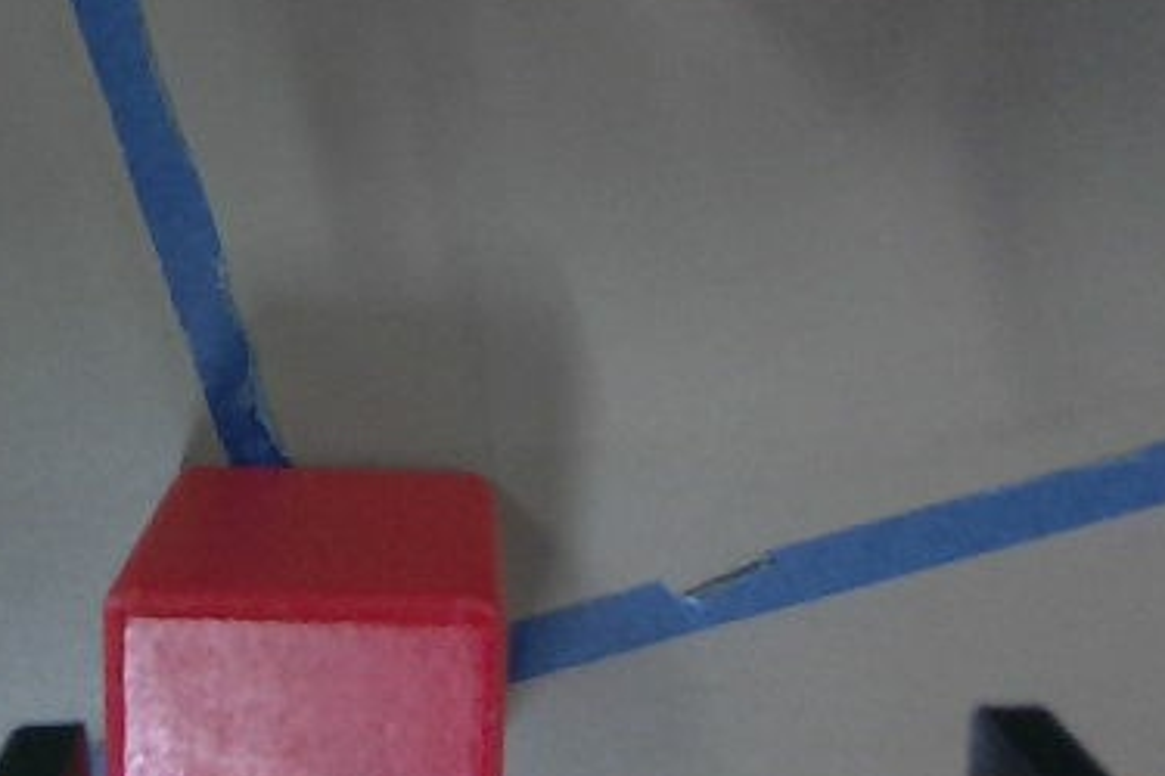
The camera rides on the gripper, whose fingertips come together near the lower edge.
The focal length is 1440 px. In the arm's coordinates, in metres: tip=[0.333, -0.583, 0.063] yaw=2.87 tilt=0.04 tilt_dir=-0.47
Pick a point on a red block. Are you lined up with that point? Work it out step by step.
Red block: at (306, 616)
Going straight down, the gripper lands at: (515, 684)
Gap right in the picture ≈ -0.025 m
Gap up in the picture ≈ 0.010 m
Picture right, in the arm's axes = (cos(yaw), sin(yaw)) = (cos(2.87), sin(2.87)) = (-0.963, 0.268)
Picture up, in the arm's axes = (-sin(yaw), cos(yaw)) = (-0.268, -0.963)
Move = gap right × picture right + gap up × picture up = -0.025 × (-0.963, 0.268) + 0.010 × (-0.268, -0.963) = (0.021, -0.016) m
Goal = tip + move = (0.333, -0.583) + (0.021, -0.016) = (0.354, -0.599) m
Length of the move = √(0.021² + (-0.016)²) = 0.026 m
Lined up (within 0.02 m)? 0.026 ≥ 0.02, so no
